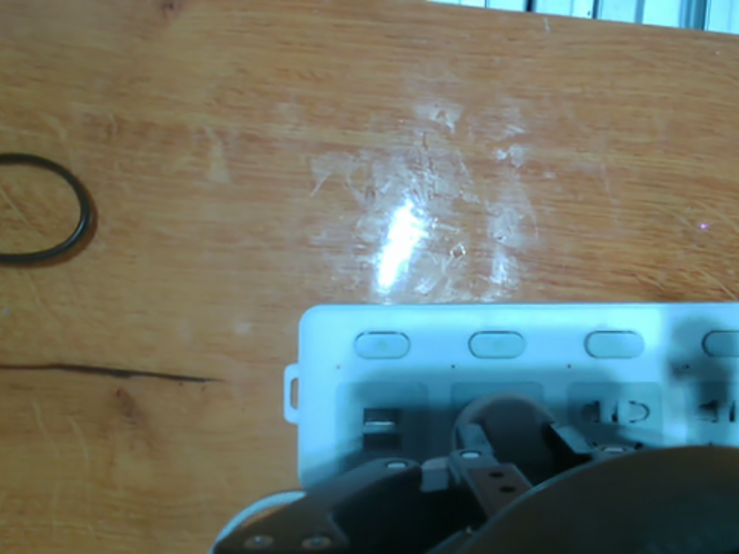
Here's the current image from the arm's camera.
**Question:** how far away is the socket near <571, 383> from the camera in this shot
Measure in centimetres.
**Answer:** around 24.9 centimetres

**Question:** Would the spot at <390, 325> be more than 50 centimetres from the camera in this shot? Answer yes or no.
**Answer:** no

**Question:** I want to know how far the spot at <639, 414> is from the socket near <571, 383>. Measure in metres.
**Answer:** around 0.027 metres

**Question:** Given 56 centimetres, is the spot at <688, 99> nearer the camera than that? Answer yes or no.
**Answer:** yes

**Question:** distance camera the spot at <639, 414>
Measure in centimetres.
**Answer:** around 24.9 centimetres

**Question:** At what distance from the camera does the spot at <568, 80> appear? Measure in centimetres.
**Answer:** around 28.8 centimetres

